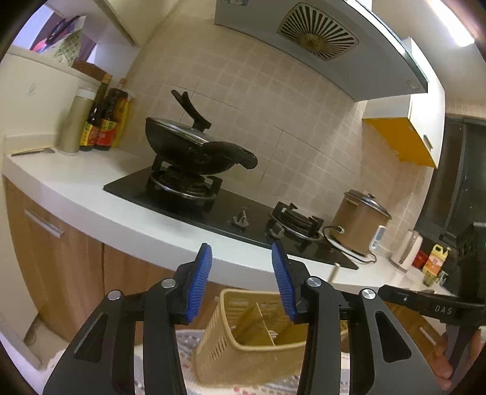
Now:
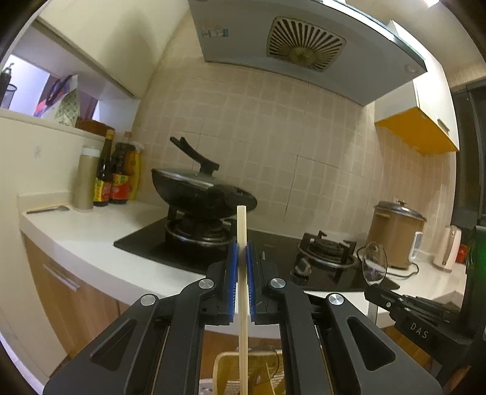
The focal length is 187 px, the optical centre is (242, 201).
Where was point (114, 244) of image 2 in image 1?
[104, 187]
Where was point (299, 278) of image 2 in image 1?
[272, 239]
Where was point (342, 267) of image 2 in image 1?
[309, 239]
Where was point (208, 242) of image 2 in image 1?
[190, 195]
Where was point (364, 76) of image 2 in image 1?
[364, 76]
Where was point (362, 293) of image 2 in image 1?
[327, 265]
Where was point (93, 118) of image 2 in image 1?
[88, 60]
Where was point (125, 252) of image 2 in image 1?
[114, 196]
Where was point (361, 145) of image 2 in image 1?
[344, 135]
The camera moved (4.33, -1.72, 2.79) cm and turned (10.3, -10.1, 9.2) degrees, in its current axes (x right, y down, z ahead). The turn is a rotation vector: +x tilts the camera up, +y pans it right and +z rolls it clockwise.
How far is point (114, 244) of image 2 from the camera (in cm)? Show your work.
Same point in image 1: (104, 187)
Lens distortion: too large to triangulate
Depth ≈ 31.0 cm
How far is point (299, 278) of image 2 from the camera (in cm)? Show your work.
Same point in image 1: (272, 239)
Lens distortion: too large to triangulate
Depth ≈ 36.9 cm
